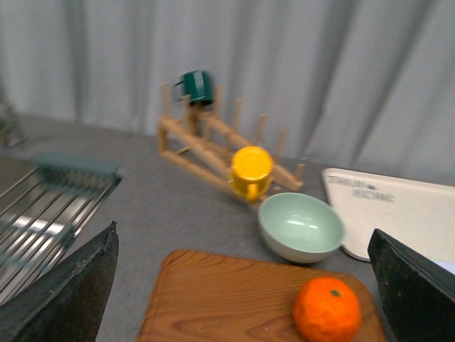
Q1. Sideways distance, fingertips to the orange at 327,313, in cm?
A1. Right 11.7 cm.

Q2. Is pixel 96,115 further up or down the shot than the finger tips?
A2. Up.

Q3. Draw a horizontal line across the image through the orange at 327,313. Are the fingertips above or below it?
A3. Above.

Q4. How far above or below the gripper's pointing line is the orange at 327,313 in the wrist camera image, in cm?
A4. Down 23.0 cm.

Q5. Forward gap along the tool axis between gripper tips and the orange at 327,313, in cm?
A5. Approximately 13.6 cm.

